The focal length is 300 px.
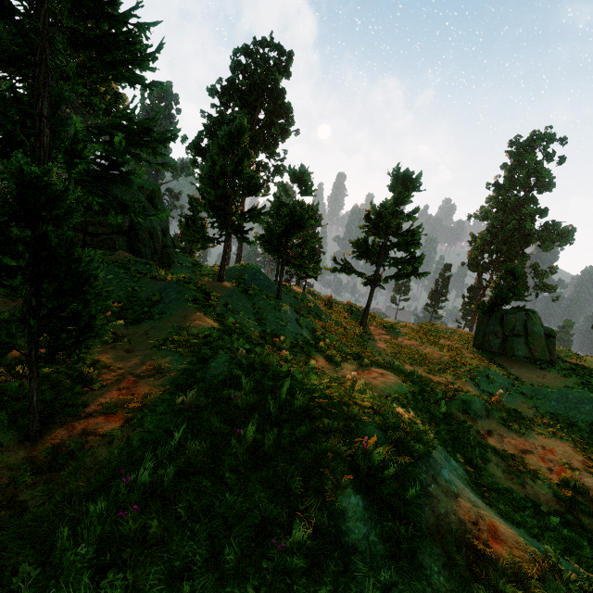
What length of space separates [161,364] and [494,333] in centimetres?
2201

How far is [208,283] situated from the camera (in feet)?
38.4

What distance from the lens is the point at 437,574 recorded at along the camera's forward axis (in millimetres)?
3139

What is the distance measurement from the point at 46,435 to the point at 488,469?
34.1 ft

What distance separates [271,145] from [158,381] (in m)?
28.7

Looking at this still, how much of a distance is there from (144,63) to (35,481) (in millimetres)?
8828

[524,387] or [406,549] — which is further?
[524,387]

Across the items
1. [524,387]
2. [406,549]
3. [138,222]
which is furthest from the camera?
[524,387]

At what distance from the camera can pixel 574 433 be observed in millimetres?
13906

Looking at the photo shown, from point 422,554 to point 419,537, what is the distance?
0.16 meters

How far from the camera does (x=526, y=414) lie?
49.1ft

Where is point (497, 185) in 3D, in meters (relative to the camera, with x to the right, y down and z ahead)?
(35.16, -19.41, 51.97)

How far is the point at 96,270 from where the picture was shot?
13.1 ft

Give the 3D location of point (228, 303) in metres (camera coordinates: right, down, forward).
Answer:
(-2.55, 0.26, 11.09)

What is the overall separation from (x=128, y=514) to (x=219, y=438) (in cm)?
157

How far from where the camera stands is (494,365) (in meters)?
19.2

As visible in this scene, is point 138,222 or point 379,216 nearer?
point 138,222

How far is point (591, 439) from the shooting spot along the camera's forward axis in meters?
13.6

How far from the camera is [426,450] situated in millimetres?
4219

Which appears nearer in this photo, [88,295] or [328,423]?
[88,295]

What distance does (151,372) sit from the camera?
6.29m

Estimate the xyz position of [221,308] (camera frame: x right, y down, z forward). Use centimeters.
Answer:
(-274, 43, 1088)

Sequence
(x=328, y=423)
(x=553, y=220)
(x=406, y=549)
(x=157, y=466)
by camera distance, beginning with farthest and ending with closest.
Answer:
1. (x=553, y=220)
2. (x=328, y=423)
3. (x=157, y=466)
4. (x=406, y=549)
